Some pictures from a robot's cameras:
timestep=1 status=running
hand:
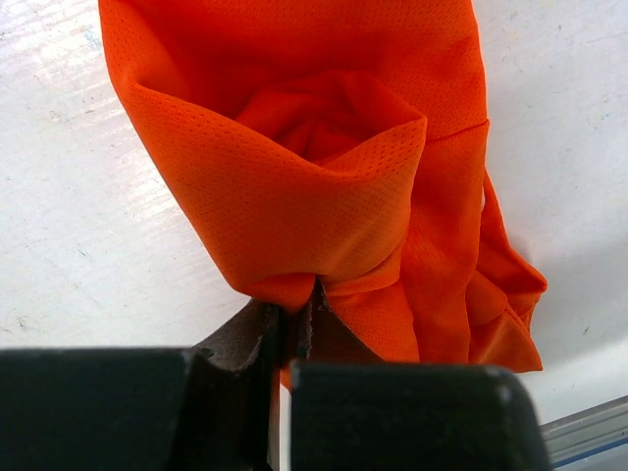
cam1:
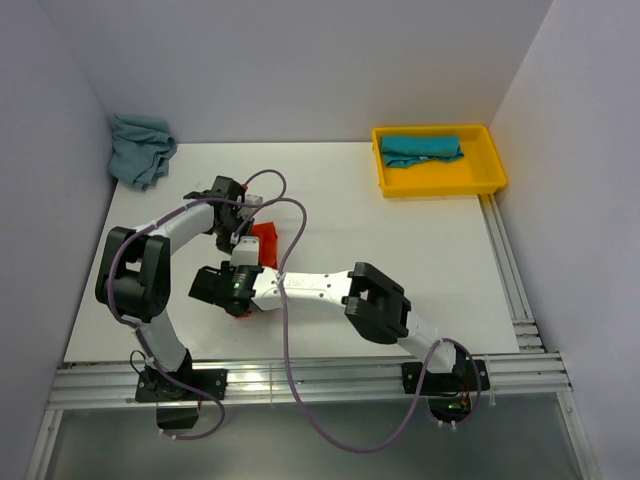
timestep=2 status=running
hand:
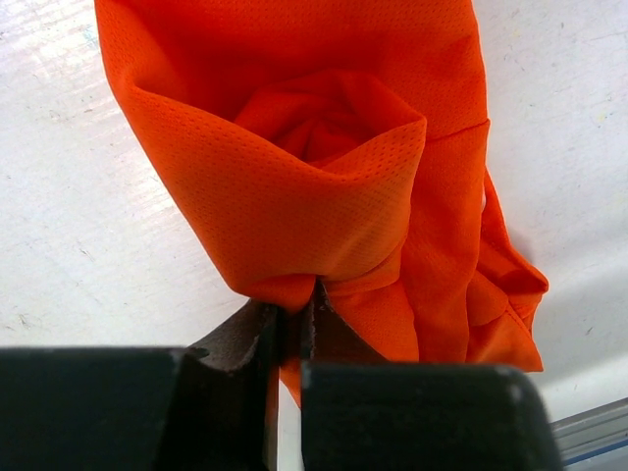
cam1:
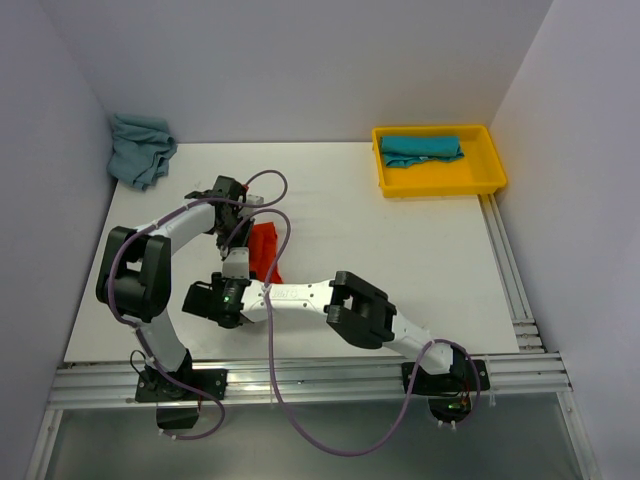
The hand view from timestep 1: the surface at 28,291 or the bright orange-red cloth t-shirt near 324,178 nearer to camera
bright orange-red cloth t-shirt near 324,178
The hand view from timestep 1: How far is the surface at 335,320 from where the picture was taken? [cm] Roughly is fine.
10
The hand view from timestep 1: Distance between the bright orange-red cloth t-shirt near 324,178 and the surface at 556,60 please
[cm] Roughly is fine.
11
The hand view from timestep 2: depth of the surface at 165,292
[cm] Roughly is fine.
17
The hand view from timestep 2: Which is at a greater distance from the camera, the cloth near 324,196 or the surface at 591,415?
surface at 591,415
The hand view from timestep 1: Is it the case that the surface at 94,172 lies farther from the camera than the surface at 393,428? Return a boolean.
True
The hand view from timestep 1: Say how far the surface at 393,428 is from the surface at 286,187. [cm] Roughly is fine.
7
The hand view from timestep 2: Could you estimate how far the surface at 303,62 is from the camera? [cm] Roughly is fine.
11
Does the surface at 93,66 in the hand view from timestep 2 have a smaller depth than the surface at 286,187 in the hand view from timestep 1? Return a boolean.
False
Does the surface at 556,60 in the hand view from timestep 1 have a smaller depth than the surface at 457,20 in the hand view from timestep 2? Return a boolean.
False
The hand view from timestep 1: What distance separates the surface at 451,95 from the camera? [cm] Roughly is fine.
12
